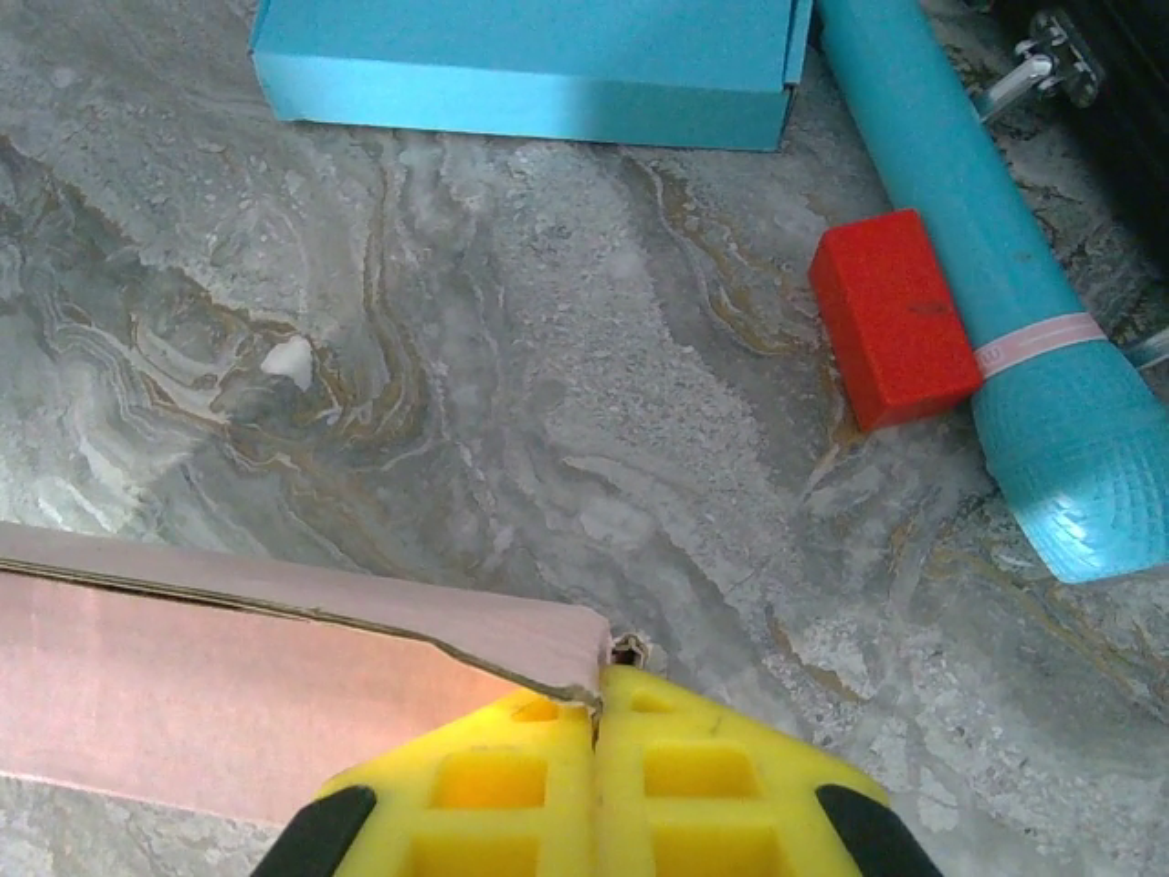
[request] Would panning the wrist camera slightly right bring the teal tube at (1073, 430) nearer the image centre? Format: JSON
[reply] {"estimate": "yes"}
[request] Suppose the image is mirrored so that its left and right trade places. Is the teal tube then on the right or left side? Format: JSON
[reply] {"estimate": "left"}
